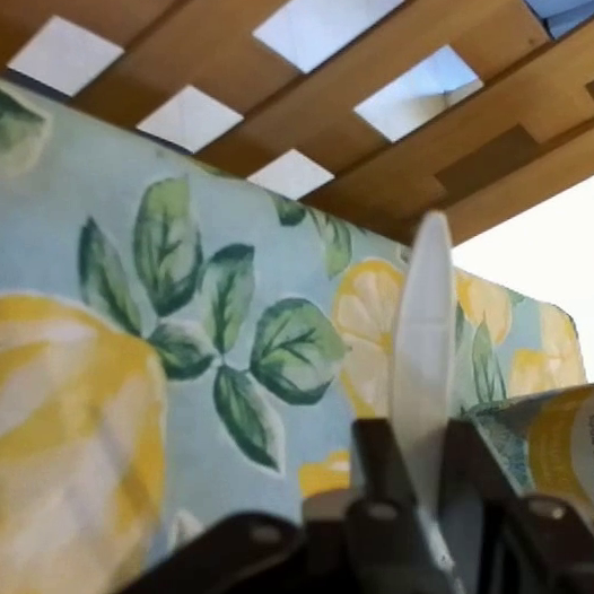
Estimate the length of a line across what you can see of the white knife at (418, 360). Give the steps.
True size ≈ 1.2 cm
Endpoints: (393, 359), (454, 363)
Size in the image = √((454 - 393)² + (363 - 359)²) = 61 px
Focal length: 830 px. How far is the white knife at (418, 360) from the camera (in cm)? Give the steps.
Distance from the camera = focal length · true size / size in the image = 830 · 1.2 / 61 = 16.3 cm
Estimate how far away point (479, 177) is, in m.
0.35
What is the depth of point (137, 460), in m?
0.18
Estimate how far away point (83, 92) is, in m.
0.25
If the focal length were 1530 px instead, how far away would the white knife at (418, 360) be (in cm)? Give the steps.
Distance from the camera = focal length · true size / size in the image = 1530 · 1.2 / 61 = 30.1 cm
